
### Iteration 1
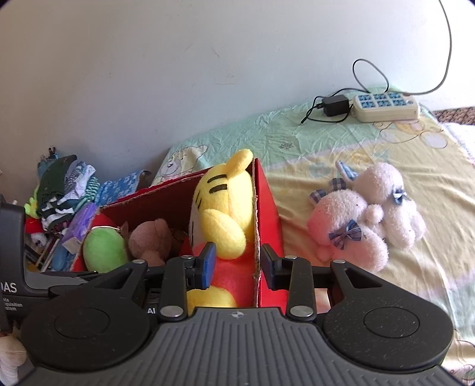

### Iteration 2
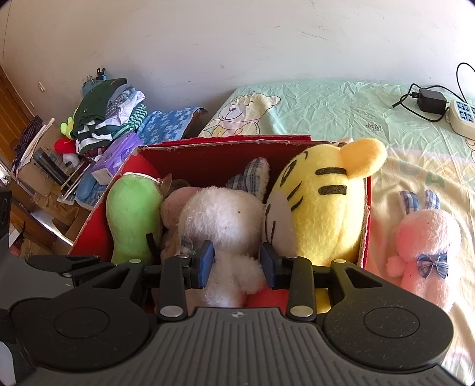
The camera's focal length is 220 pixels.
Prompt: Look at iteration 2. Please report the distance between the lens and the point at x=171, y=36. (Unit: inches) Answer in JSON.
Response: {"answer_in": 21.3}

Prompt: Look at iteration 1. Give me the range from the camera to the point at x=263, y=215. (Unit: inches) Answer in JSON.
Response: {"answer_in": 8.6}

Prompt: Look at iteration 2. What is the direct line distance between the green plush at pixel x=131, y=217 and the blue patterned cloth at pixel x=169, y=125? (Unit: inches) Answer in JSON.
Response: {"answer_in": 19.3}

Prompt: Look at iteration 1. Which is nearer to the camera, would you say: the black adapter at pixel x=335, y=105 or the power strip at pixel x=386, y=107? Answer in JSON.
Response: {"answer": "power strip"}

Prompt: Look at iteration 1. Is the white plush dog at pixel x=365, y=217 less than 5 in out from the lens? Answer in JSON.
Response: {"answer": false}

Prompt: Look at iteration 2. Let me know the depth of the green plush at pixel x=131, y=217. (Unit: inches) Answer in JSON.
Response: {"answer_in": 8.8}

